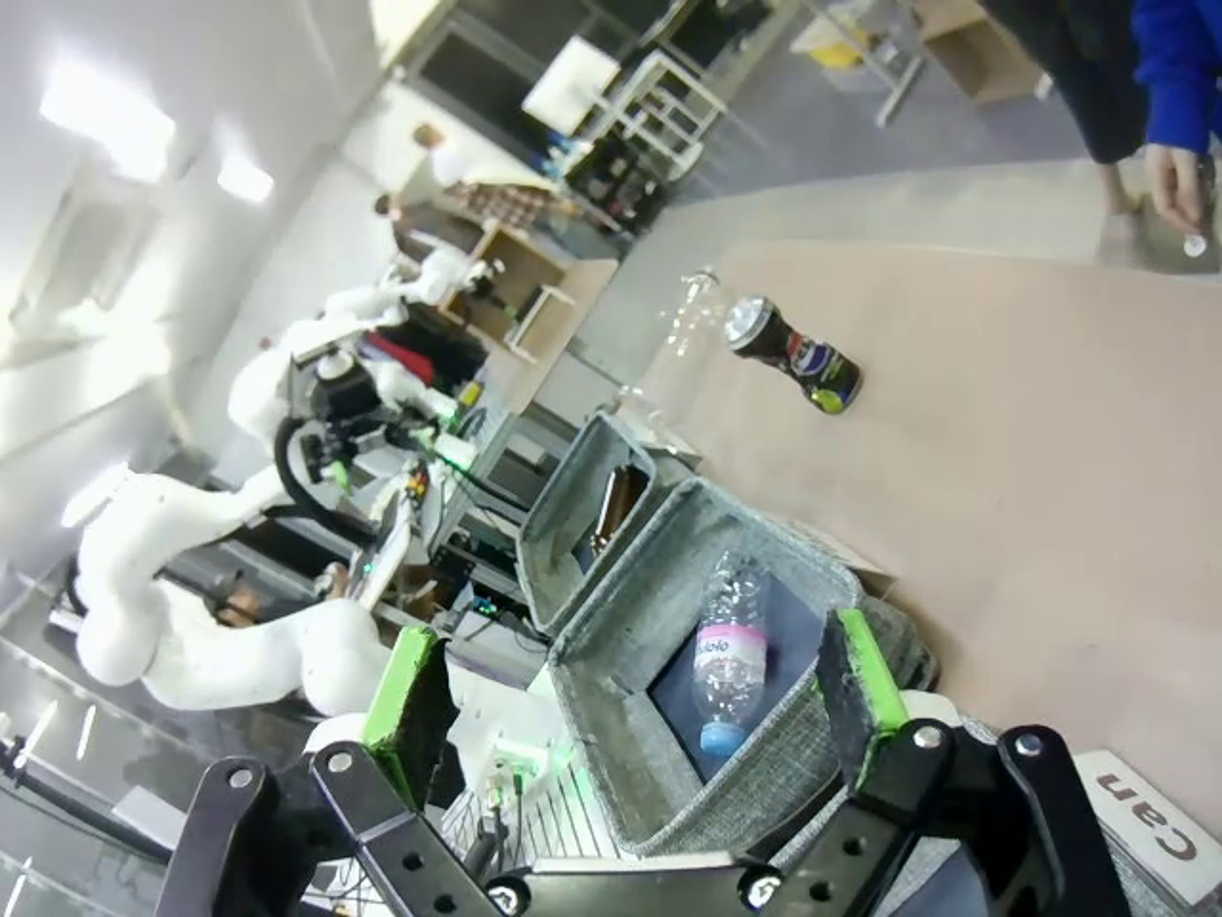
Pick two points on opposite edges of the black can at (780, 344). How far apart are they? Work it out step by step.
Physical span: about 13.8 cm
Edges: (730, 311), (854, 394)
Apparent span = sqrt((854 - 730)^2 + (394 - 311)^2) = 149 px
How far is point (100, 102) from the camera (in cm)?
199.7
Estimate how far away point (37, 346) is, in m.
2.421
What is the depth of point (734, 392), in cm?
81.4
